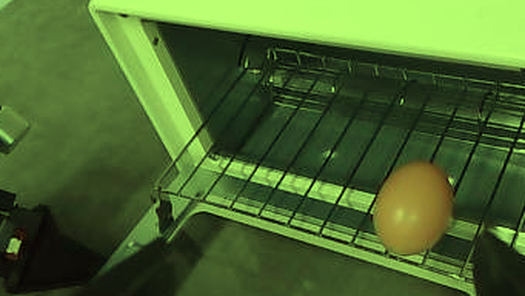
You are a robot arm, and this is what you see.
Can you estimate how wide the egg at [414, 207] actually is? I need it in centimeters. 4.5
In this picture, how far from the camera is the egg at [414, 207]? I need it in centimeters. 39.3
